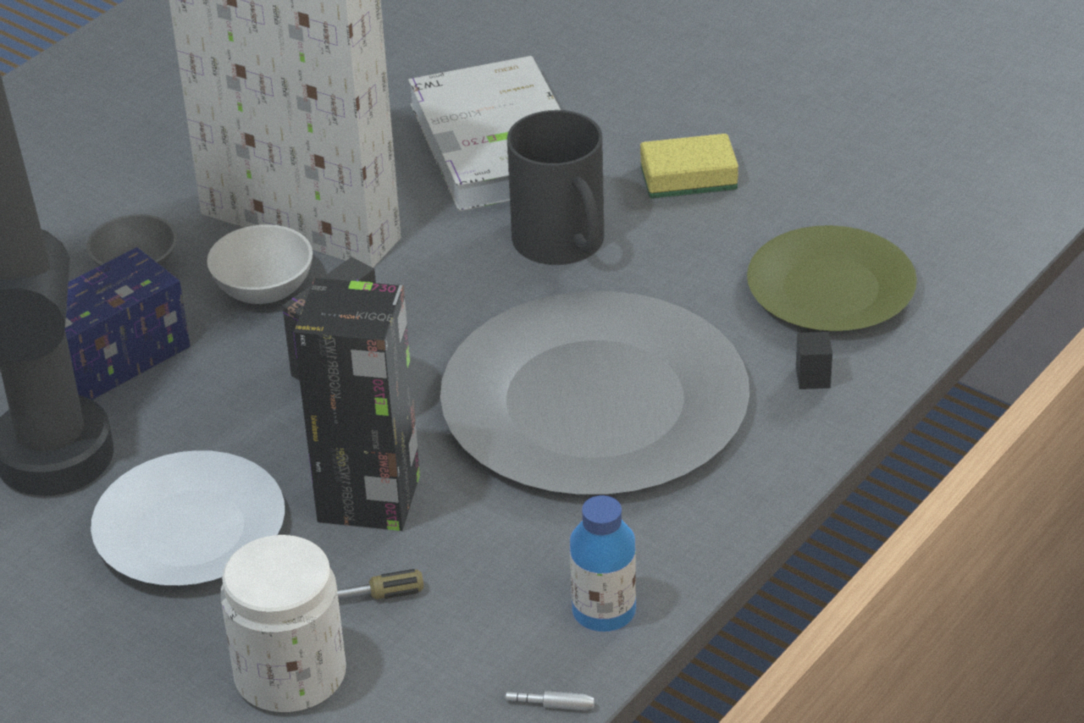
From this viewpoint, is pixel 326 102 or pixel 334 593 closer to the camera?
pixel 334 593

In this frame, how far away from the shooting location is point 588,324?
222.3cm

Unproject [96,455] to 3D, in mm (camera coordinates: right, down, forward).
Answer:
(-373, 79, 2084)

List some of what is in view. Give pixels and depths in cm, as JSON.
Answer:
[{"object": "plate", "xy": [594, 392], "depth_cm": 216.0}, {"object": "plug", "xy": [555, 699], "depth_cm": 188.3}]

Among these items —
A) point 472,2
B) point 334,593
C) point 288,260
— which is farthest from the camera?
point 472,2

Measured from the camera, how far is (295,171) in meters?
2.277

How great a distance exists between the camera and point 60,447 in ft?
6.824

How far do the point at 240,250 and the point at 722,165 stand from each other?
1.516 feet

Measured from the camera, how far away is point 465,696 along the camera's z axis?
190.3cm

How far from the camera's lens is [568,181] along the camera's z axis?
2.243 meters

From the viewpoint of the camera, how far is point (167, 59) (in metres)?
2.585

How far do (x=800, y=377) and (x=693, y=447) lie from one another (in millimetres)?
128

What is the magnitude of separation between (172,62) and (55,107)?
0.442 feet

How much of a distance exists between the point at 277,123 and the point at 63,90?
0.393 meters

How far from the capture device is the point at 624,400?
215.1 cm

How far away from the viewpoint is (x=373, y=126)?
2227 millimetres

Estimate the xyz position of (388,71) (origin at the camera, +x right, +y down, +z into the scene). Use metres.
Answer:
(-0.158, -0.297, 2.556)

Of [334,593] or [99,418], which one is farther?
[99,418]
